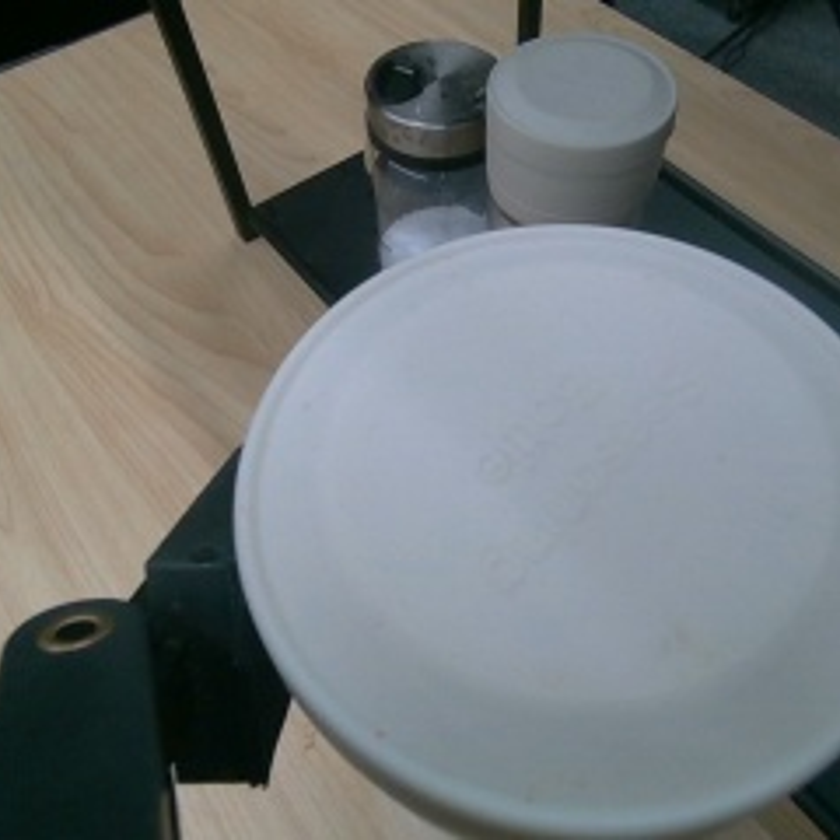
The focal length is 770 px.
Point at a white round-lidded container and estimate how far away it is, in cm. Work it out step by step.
Location: (582, 92)
Edges: (488, 129), (670, 129)
Size in the image = 670 − 488 = 182 px
True size ≈ 5.2 cm
Depth = focal length × true size ÷ size in the image = 770 × 5.2 ÷ 182 = 22.0 cm
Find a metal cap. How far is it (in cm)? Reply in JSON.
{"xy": [425, 78], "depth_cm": 27.5}
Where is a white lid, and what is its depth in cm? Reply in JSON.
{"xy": [582, 512], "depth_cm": 7.2}
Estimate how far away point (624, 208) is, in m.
0.234
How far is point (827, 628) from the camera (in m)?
0.065
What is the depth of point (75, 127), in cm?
45.1
